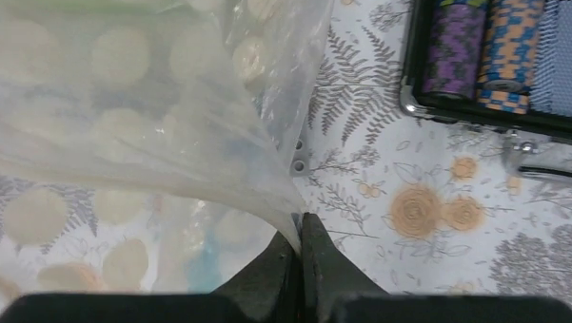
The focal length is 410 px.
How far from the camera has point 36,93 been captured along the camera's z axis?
0.34 metres

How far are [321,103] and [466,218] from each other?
157mm

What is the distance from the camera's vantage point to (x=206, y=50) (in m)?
0.33

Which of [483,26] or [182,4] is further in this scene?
[182,4]

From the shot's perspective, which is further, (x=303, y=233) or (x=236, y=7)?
(x=236, y=7)

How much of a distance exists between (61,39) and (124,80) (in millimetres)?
59

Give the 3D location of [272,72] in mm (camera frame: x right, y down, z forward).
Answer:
(-10, -71, 331)

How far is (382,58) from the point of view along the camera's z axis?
0.35 metres

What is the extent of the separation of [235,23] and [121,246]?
0.20 meters

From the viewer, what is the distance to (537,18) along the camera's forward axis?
0.978ft

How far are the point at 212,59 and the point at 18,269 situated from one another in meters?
0.24

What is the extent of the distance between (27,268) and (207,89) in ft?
0.70

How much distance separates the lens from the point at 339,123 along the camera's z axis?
1.130 ft

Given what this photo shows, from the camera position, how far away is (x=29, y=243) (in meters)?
0.35

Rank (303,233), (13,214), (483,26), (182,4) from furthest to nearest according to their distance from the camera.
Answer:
1. (13,214)
2. (182,4)
3. (483,26)
4. (303,233)

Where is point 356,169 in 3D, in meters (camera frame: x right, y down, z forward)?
(0.059, 0.007, 0.343)

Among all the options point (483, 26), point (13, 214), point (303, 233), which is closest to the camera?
point (303, 233)

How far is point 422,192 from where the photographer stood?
341 millimetres

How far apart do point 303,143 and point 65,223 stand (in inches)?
8.21

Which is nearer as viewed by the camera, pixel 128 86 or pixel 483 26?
pixel 483 26

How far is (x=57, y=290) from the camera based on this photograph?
0.34 meters

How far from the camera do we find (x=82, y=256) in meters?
0.35

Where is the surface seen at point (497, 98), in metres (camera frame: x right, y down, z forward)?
(0.158, -0.047, 0.300)
